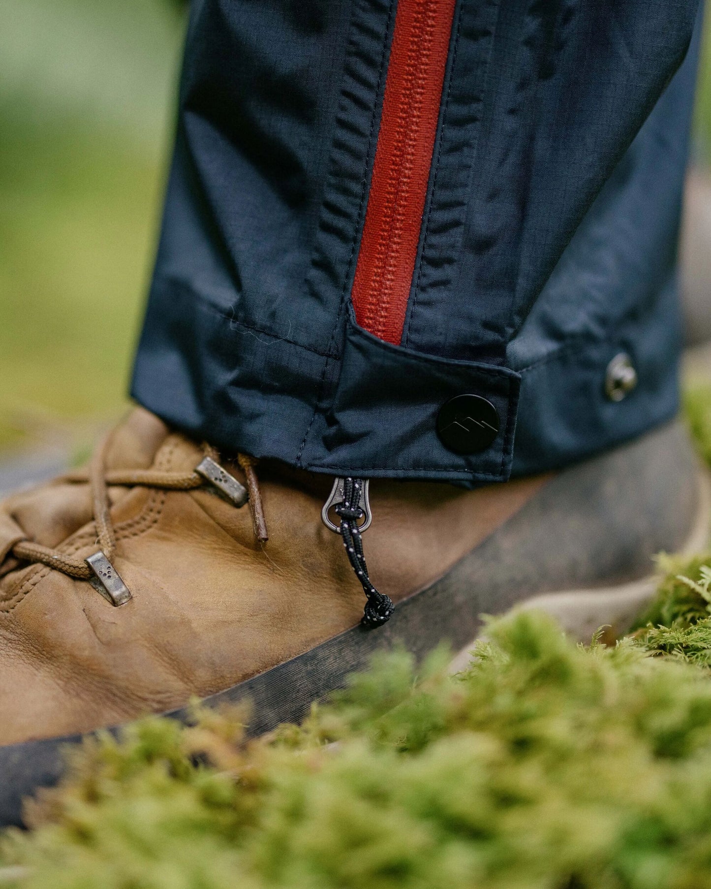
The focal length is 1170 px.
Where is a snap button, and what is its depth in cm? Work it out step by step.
Location: (467, 424)
Opposite edges: (437, 433), (498, 414)
Size in pixels = √((498 − 437)² + (433 − 414)²) = 64 px
True size ≈ 1.8 cm
Distance from the camera = focal length × true size / size in pixels = 1170 × 1.8 / 64 = 32.9 cm
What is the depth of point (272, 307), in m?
0.338
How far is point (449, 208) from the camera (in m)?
0.327
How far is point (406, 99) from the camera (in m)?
0.321
